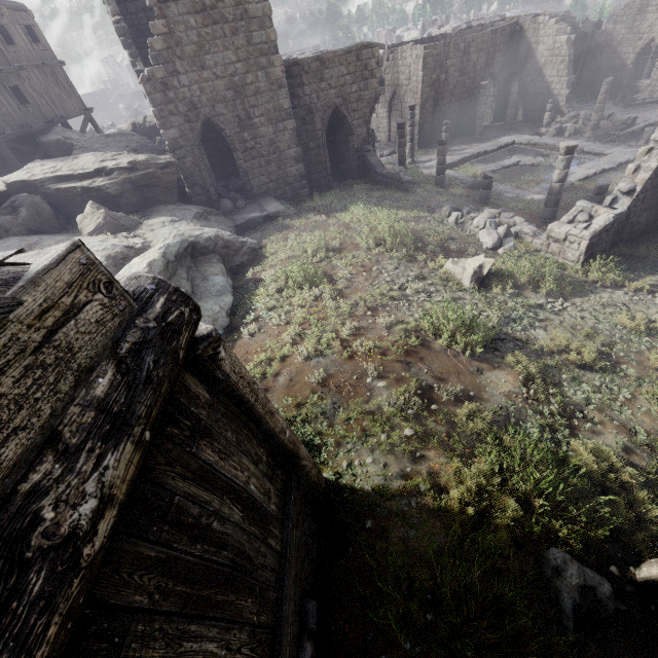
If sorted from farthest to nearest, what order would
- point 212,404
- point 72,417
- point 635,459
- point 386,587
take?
1. point 635,459
2. point 386,587
3. point 212,404
4. point 72,417

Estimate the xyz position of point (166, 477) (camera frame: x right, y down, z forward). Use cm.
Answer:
(-84, 76, 169)

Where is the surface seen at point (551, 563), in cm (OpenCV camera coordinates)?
(266, 280, 393)

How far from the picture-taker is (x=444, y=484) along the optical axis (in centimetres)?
447

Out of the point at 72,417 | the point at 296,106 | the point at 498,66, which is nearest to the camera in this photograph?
the point at 72,417

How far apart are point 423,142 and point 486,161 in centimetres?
657

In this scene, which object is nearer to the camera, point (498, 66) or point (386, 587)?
point (386, 587)

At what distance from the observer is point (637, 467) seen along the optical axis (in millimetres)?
5234

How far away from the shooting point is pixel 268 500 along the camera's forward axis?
9.22 ft

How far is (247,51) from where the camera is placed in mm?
14016

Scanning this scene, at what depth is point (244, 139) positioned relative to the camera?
15.7 metres

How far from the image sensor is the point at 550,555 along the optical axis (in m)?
3.98

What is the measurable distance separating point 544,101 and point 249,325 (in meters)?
33.7

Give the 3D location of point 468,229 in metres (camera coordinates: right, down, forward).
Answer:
(5.64, -4.02, 13.32)

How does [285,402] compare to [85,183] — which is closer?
[285,402]

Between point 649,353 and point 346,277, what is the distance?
757cm

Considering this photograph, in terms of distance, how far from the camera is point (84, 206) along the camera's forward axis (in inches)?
537

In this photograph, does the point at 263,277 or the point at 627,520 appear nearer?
the point at 627,520

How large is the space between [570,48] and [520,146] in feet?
26.5

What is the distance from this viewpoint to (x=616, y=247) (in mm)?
11852

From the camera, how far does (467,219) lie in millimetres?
13891

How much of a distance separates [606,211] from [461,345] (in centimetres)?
815

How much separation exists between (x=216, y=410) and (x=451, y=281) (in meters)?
9.14
